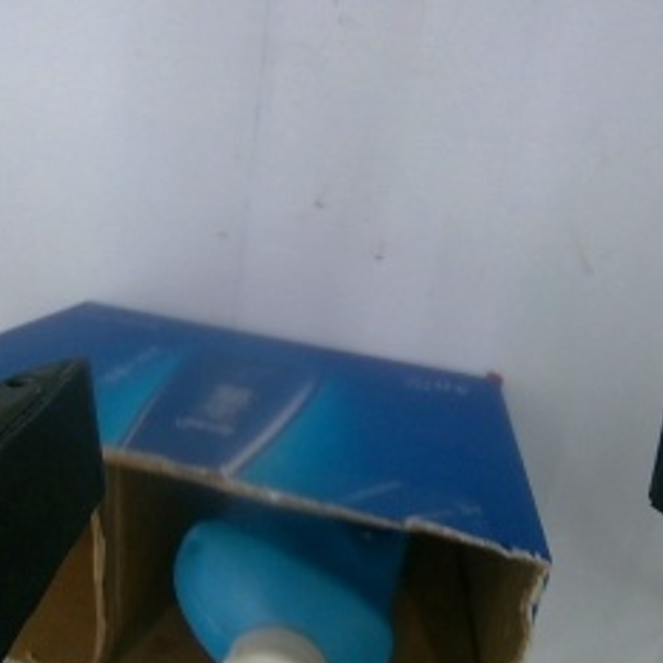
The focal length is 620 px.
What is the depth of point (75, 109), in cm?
33.3
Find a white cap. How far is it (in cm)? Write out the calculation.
Pixel: (274, 655)
Edge pixels: (229, 654), (322, 654)
Size in the image = 322 - 229 = 93 px
Actual size ≈ 3.5 cm
Distance from the camera = focal length × actual size / size in the image = 620 × 3.5 / 93 = 23.3 cm
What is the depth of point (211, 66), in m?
0.316
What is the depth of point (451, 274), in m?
0.325
